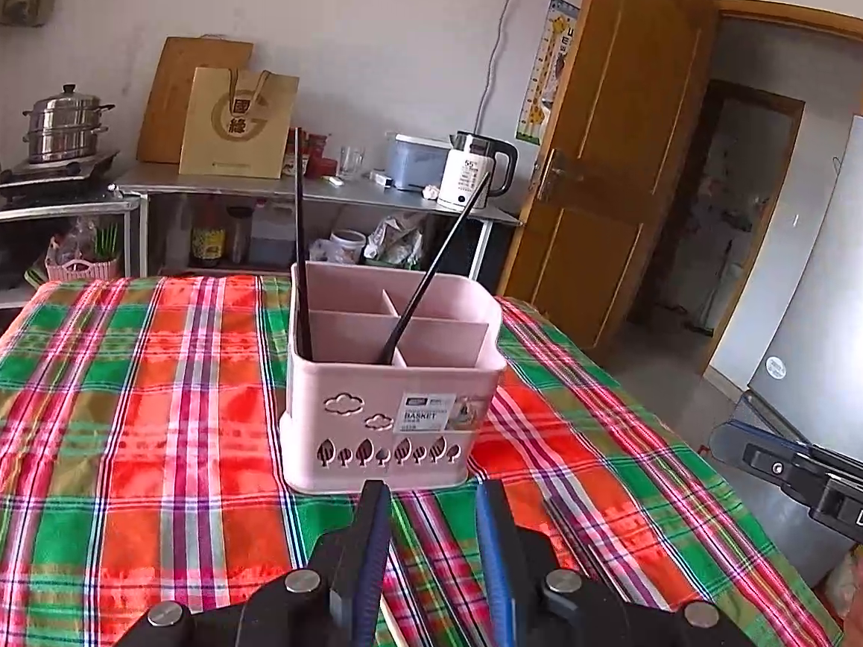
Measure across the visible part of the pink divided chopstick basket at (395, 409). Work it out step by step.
Actual span ≈ 14.2 cm
Opposite edges: (287, 375), (495, 391)
Apparent span = √((495 - 287)² + (391 - 375)²) = 209 px
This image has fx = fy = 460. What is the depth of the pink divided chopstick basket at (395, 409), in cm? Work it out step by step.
Depth = focal length × actual span / apparent span = 460 × 14.2 / 209 = 31.3 cm
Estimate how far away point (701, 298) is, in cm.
364.2
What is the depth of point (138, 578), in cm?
21.2
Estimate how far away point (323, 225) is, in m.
1.564
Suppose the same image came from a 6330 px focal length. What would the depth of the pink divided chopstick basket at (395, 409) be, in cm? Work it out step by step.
Depth = focal length × actual span / apparent span = 6330 × 14.2 / 209 = 430.1 cm
